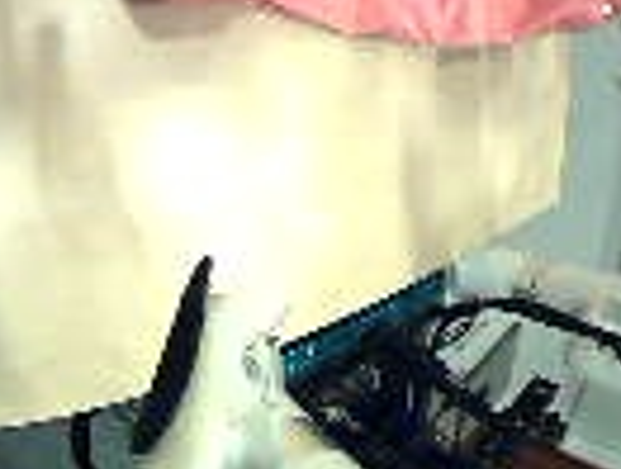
Q1. Find how much deeper the spot at pixel column 296, row 229 is than the spot at pixel column 82, row 206 in this image.
A1. 10.9cm.

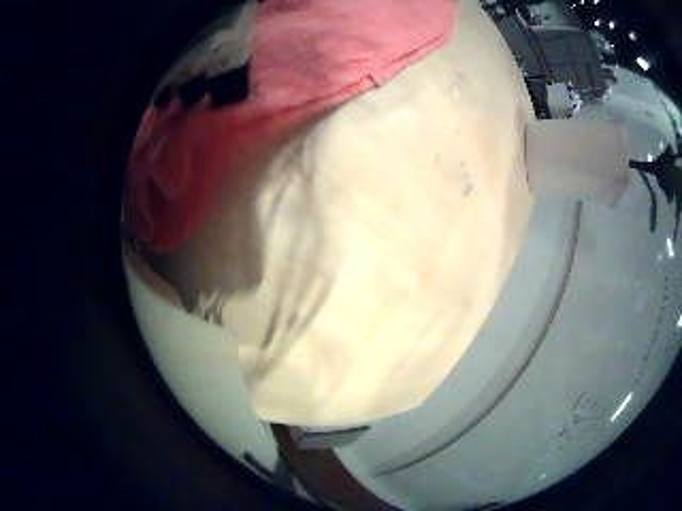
Q2. Find how much deeper the spot at pixel column 365, row 369 is than the spot at pixel column 344, row 252 in this image.
A2. 2.6cm.

